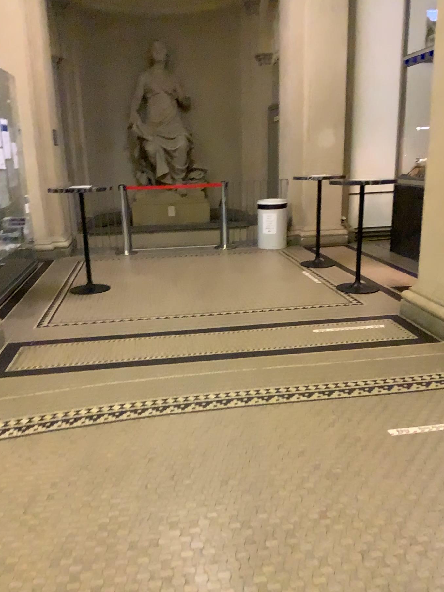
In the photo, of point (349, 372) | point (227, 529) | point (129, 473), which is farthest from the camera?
point (349, 372)

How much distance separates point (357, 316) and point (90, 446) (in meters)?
2.60

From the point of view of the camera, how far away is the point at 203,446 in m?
2.55

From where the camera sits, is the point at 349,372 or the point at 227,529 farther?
the point at 349,372

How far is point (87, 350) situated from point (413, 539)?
2.60 metres

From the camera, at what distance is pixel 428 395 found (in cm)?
303

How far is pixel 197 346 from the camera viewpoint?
3898 millimetres

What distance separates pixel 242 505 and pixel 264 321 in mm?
2341

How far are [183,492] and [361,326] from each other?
95.3 inches

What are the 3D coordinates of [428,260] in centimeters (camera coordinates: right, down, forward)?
(162, -28, 409)

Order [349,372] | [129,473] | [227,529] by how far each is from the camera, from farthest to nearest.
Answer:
1. [349,372]
2. [129,473]
3. [227,529]

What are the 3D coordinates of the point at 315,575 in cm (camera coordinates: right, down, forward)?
(32, 95, 178)

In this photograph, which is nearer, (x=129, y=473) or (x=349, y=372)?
(x=129, y=473)

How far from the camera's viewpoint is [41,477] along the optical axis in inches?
92.4

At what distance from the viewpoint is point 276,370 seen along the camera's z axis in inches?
135

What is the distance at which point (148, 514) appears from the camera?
2.08 metres

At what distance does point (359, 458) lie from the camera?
243cm

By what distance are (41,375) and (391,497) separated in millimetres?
2299

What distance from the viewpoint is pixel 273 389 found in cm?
315

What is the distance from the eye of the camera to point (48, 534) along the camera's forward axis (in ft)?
6.53

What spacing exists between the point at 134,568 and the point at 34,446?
3.36ft

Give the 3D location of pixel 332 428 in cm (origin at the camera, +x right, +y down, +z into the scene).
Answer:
(57, 69, 269)
